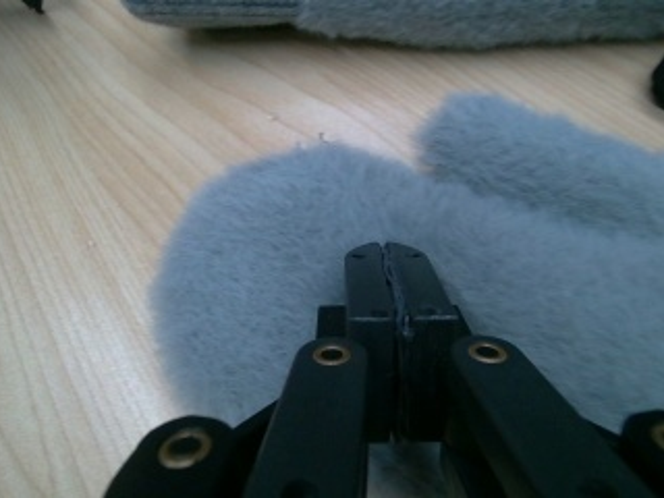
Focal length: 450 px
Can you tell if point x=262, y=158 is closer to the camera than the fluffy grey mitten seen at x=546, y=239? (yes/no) no
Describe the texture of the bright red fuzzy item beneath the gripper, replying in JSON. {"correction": "The fuzzy item beneath the gripper is grey, not bright red.", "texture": "soft and fluffy"}
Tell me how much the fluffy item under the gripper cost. I can't tell its price from the photo.
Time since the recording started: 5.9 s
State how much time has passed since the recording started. 5.9 seconds have passed since the recording started.
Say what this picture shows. A black gripper is positioned over a fluffy grey mitten-like item on a light wood-grain surface, with another grey fuzzy item behind it.
